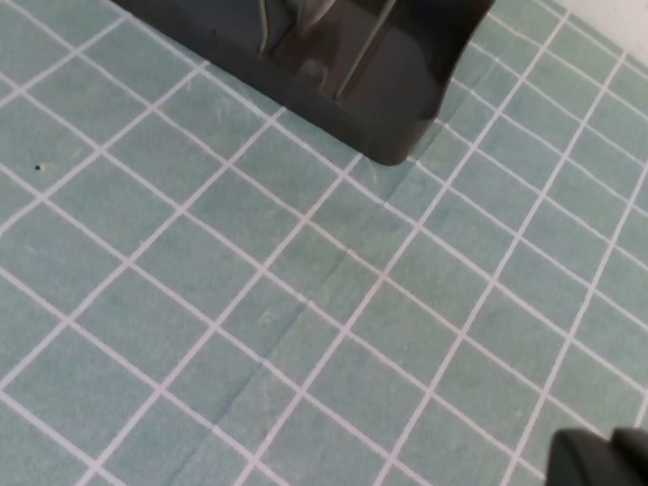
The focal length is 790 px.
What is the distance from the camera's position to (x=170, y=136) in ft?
1.271

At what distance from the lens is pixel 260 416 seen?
1.055 feet

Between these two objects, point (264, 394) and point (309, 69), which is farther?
point (309, 69)

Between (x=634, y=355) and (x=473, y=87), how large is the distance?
18.4cm

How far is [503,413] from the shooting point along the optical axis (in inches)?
14.37

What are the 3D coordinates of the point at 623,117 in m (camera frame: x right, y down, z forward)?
(0.193, -0.080, 0.526)

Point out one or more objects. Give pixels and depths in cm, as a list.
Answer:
- rack (254, 17): 45.9 cm

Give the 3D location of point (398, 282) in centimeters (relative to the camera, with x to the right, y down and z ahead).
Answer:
(3.6, 1.9, 38.6)

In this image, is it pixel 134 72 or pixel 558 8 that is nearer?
pixel 134 72

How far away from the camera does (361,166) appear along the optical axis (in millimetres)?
421

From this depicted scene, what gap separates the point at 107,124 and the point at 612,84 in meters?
0.340

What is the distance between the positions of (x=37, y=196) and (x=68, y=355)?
78mm

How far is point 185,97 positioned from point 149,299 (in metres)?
0.122

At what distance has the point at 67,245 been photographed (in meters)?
0.335

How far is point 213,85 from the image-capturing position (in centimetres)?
41.7

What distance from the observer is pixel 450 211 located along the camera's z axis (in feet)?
1.394

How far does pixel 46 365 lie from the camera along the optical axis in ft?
0.996

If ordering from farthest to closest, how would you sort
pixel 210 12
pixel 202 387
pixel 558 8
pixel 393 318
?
pixel 558 8 > pixel 210 12 > pixel 393 318 > pixel 202 387
